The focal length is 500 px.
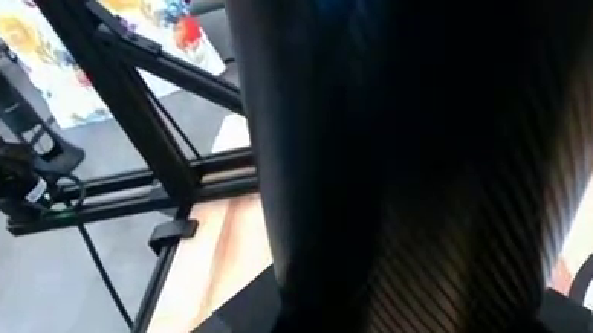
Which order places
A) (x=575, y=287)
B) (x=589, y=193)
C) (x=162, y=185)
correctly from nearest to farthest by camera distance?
(x=575, y=287) < (x=589, y=193) < (x=162, y=185)

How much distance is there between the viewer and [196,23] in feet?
9.01

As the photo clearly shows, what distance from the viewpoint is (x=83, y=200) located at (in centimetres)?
72.6

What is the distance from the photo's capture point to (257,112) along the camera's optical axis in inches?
2.41

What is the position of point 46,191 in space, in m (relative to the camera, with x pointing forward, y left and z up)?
(0.730, 0.349, -0.036)

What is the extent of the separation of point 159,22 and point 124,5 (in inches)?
6.97

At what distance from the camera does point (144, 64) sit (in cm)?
52.8

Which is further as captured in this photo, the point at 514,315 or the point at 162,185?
the point at 162,185

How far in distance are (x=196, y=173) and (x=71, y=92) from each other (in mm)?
2591

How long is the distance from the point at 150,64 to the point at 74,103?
272.4cm

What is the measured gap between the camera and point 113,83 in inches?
21.20

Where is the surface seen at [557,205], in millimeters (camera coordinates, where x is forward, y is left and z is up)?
(58, -32, -5)

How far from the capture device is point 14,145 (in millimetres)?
685

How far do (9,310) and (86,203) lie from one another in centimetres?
159.5

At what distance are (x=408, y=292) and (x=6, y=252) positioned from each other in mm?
2647

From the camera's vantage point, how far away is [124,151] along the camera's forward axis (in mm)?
2691

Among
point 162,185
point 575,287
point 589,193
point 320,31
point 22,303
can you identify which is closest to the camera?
point 320,31

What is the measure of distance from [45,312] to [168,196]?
1.58 meters

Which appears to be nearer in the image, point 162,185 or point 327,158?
point 327,158

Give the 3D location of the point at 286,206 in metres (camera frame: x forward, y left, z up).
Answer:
(0.065, 0.001, -0.005)

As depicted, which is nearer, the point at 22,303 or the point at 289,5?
the point at 289,5

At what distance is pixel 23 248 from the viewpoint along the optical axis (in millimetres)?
2304

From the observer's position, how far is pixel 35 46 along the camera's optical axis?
2.76m
